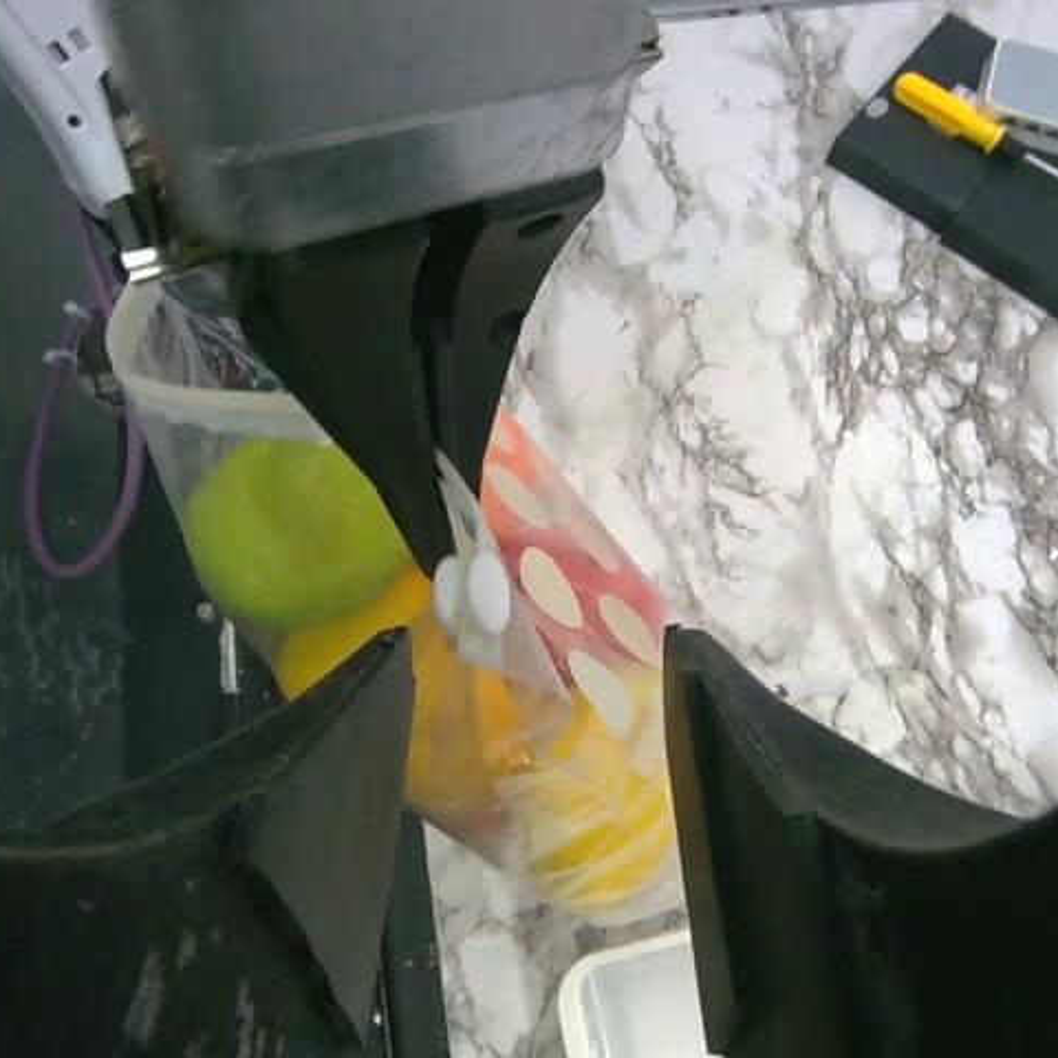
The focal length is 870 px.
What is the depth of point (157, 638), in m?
0.492
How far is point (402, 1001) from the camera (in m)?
0.438
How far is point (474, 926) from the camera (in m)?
0.449
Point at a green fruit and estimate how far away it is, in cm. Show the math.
Location: (294, 538)
Edges: (239, 448), (335, 619)
Apparent size = √((335 − 239)² + (619 − 448)²) = 196 px
Real size ≈ 6.0 cm
Distance from the camera = focal length × real size ÷ apparent size = 870 × 6.0 ÷ 196 = 26.6 cm
